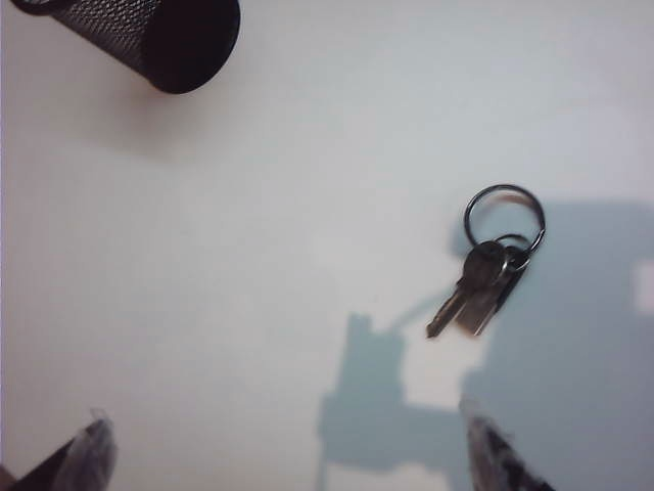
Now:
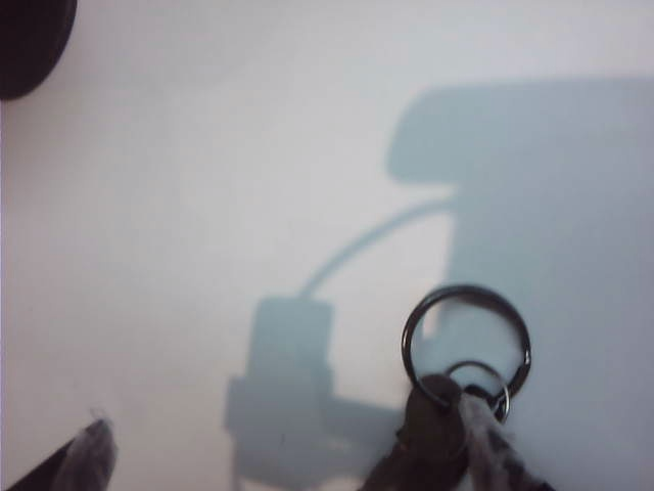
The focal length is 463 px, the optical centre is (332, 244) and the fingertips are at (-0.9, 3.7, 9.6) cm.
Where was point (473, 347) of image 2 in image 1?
[511, 225]
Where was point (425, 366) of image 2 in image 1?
[480, 235]
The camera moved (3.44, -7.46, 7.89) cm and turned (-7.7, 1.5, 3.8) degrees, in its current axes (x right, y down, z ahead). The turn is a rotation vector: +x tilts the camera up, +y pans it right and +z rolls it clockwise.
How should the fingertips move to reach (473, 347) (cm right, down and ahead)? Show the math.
In image 1: (511, 225)
Lens distortion: small
Corrected for the turn = (511, 225) rotated by (7.7, -1.5, -3.8) degrees = (496, 151)
Disparity in y = 151 − 347 = -196 px
Pixels from centre = 151 − 244 = -93 px
Depth = (focal length × move down − pixels from centre × move ahead) ÷ disparity = (463 × (-7.46) − (-93) × 7.89) ÷ (-196) = (-3453.98 − (-733.77)) ÷ (-196) = -2720.21 ÷ (-196) = 13.9 cm
Right of the camera = (x − centre x) × depth ÷ focal length = (473 − 332) × 13.9 ÷ 463 = 4.2 cm
Down from the camera = (y − centre y) × depth ÷ focal length = (347 − 244) × 13.9 ÷ 463 = 3.1 cm
Offset = (right, down, depth) − fingertips = (4.2, 3.1, 13.9) − (-0.9, 3.7, 9.6) = (5.1, -0.6, 4.3) cm
Between the fingers? no
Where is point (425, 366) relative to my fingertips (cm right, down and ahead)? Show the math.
In image 1: (480, 235)
Lens distortion: small
Corrected for the turn = (480, 235) rotated by (7.7, -1.5, -3.8) degrees = (466, 163)
Disparity in y = 163 − 366 = -203 px
Pixels from centre = 163 − 244 = -81 px
Depth = (focal length × move down − pixels from centre × move ahead) ÷ disparity = (463 × (-7.46) − (-81) × 7.89) ÷ (-203) = (-3453.98 − (-639.09)) ÷ (-203) = -2814.89 ÷ (-203) = 13.9 cm
Right of the camera = (x − centre x) × depth ÷ focal length = (425 − 332) × 13.9 ÷ 463 = 2.8 cm
Down from the camera = (y − centre y) × depth ÷ focal length = (366 − 244) × 13.9 ÷ 463 = 3.7 cm
Offset = (right, down, depth) − fingertips = (2.8, 3.7, 13.9) − (-0.9, 3.7, 9.6) = (3.7, 0.0, 4.3) cm
Between the fingers? no
